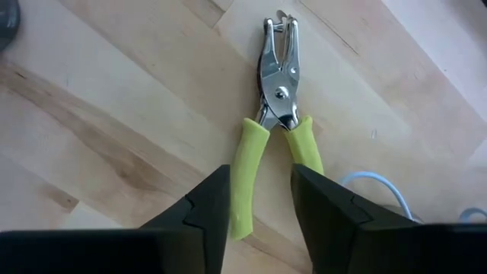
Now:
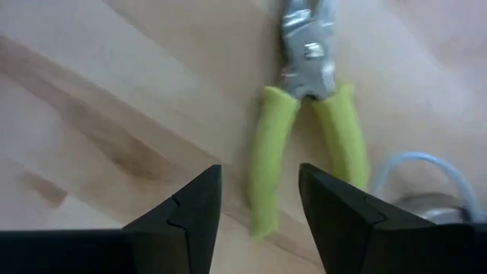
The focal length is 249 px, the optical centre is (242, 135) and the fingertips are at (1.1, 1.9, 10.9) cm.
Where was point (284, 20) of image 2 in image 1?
[261, 66]
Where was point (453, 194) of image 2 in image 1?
[399, 207]
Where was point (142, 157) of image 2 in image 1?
[144, 172]
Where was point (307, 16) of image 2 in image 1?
[279, 64]
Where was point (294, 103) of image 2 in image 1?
[266, 131]
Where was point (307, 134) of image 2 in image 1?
[275, 157]
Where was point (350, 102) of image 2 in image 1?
[311, 131]
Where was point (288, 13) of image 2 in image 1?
[263, 61]
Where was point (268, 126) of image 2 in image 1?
[246, 149]
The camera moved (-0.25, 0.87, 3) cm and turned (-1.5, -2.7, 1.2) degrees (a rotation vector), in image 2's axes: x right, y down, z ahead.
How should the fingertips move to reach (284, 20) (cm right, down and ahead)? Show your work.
In image 1: (261, 66)
Lens distortion: small
With the camera's turn undone = (261, 66) rotated by (1.5, 2.7, -1.2) degrees = (272, 58)
Shift in y = 58 − 20 = 38 px
Pixels from centre = 58 − 135 = -77 px
Depth = (focal length × move down − pixels from centre × move ahead) ÷ shift = (249 × 0.87 − (-77) × 3) ÷ 38 = (216.63 − (-231)) ÷ 38 = 447.63 ÷ 38 = 11.8 cm
Right of the camera = (x − centre x) × depth ÷ focal length = (284 − 242) × 11.8 ÷ 249 = 2.0 cm
Down from the camera = (y − centre y) × depth ÷ focal length = (20 − 135) × 11.8 ÷ 249 = -5.4 cm
From the fingertips = (right, down, depth) − fingertips = (2.0, -5.4, 11.8) − (1.1, 1.9, 10.9) = (0.9, -7.3, 0.9) cm
If I closed now, would that point be between the fingertips? no
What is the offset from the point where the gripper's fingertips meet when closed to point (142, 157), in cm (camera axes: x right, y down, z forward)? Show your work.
In image 1: (144, 172)
Lens distortion: small
With the camera's turn undone = (144, 172) rotated by (1.5, 2.7, -1.2) degrees = (158, 167)
Shift in x = 158 − 142 = 16 px
Pixels from centre = 158 − 242 = -84 px
Depth = (focal length × move right − pixels from centre × move ahead) ÷ shift = (249 × (-0.25) − (-84) × 3) ÷ 16 = (-62.25 − (-252)) ÷ 16 = 189.75 ÷ 16 = 11.9 cm
Right of the camera = (x − centre x) × depth ÷ focal length = (142 − 242) × 11.9 ÷ 249 = -4.8 cm
Down from the camera = (y − centre y) × depth ÷ focal length = (157 − 135) × 11.9 ÷ 249 = 1.1 cm
From the fingertips = (right, down, depth) − fingertips = (-4.8, 1.1, 11.9) − (1.1, 1.9, 10.9) = (-5.9, -0.8, 1.0) cm
If I closed now, would that point be between the fingertips? no
